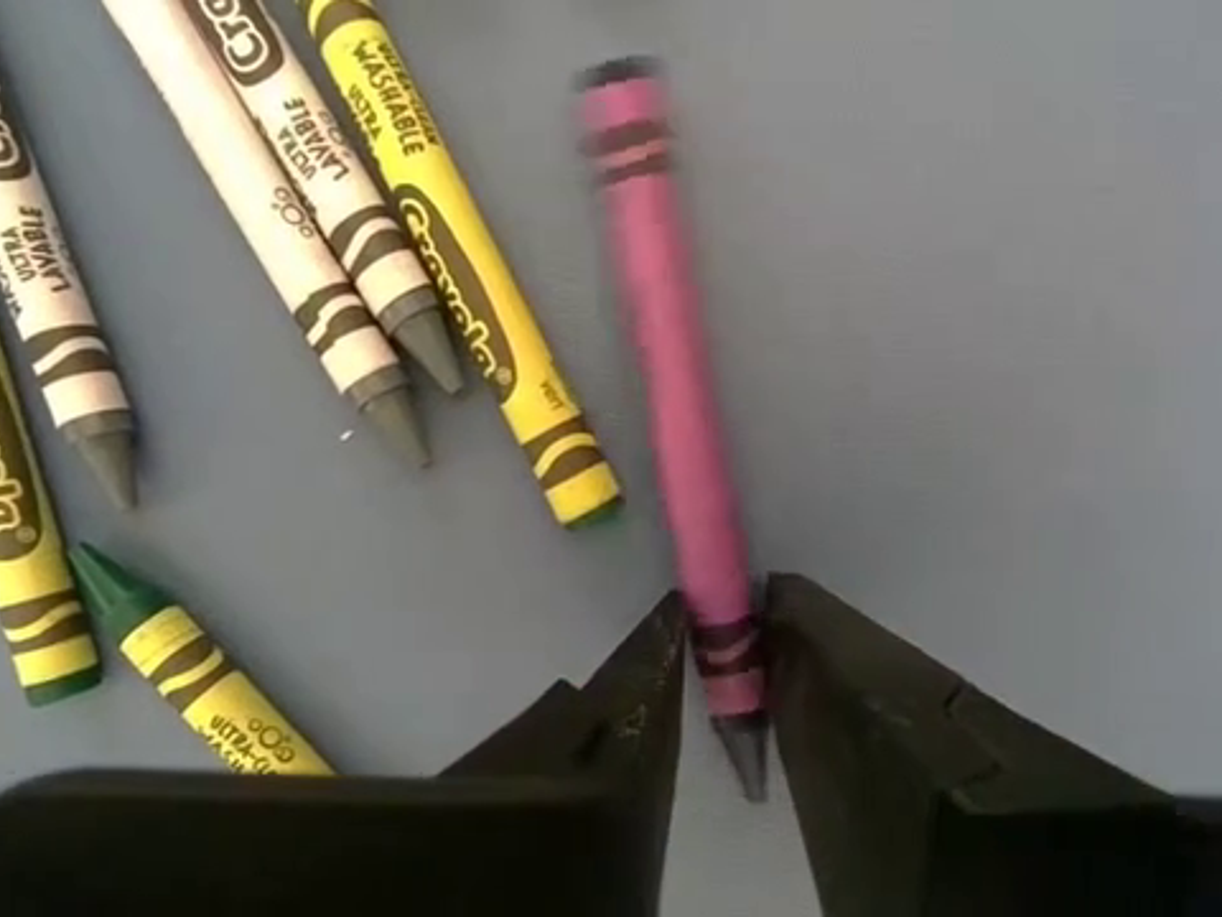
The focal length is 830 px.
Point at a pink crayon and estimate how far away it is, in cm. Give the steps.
Pixel: (622, 98)
Edges: (614, 63), (746, 795)
Size in the image = sqrt((746 - 614)^2 + (795 - 63)^2) = 744 px
Physical size ≈ 9.5 cm
Depth = focal length * physical size / size in the image = 830 * 9.5 / 744 = 10.6 cm
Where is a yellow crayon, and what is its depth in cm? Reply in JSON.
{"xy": [449, 227], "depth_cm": 10.0}
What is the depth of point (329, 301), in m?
0.102
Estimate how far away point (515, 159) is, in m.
0.105
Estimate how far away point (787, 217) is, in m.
0.103
